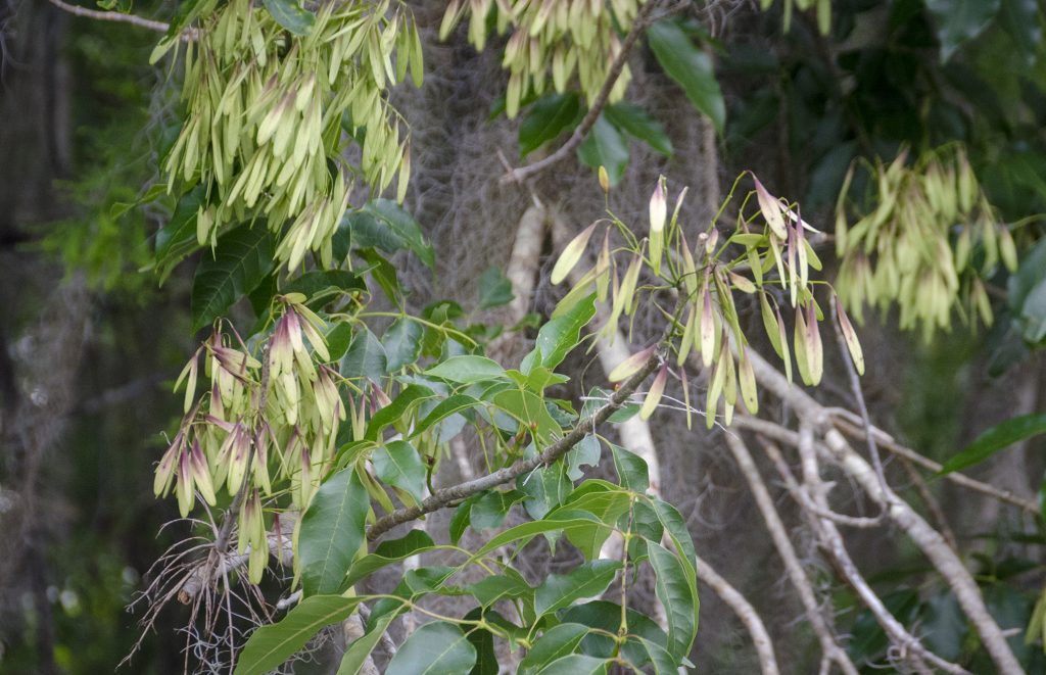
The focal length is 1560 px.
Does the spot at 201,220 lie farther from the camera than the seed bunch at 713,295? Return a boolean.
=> True
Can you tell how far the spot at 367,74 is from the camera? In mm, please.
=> 1116 millimetres
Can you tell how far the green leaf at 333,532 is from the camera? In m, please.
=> 0.982 metres
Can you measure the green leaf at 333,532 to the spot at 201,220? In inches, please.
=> 11.5 inches
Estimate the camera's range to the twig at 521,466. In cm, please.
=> 98.5 centimetres
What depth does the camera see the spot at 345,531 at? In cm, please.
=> 98.3 centimetres
